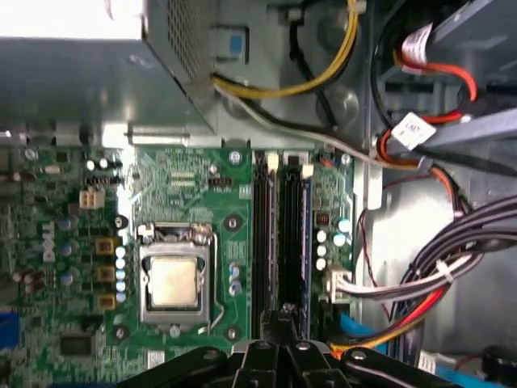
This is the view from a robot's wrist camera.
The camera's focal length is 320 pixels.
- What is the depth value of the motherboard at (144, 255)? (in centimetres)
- It's 20.7 centimetres away.
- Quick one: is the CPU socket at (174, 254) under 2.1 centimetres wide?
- no
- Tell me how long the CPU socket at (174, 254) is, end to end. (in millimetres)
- I'd say 66 millimetres.
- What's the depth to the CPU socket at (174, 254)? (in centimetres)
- It's 20.9 centimetres away.
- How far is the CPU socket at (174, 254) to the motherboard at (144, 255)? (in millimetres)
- Looks like 20 millimetres.
